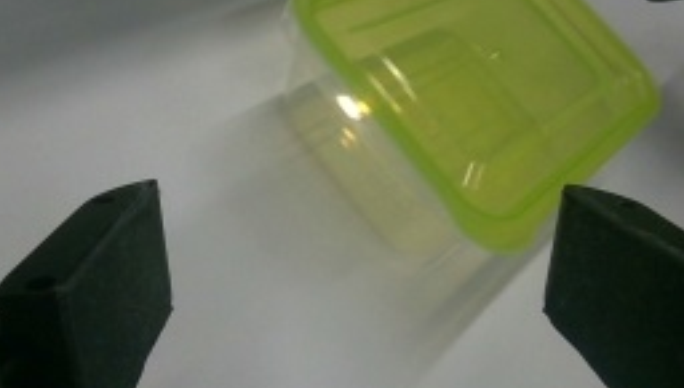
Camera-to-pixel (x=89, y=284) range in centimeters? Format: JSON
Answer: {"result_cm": 7.4}
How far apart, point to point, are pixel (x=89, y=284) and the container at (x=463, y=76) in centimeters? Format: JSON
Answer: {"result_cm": 16.2}
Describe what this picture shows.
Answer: A clear plastic container with a translucent green lid sits on a pale surface, with two dark gripper fingers at the left and right edges of the view.
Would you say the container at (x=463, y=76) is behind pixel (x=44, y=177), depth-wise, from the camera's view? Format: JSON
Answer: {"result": true}
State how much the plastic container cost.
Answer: The photo doesn't show what the container cost, so I can't tell.
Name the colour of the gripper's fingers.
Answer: Black or very dark grey
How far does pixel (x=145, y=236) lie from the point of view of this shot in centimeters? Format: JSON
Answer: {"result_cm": 9.4}
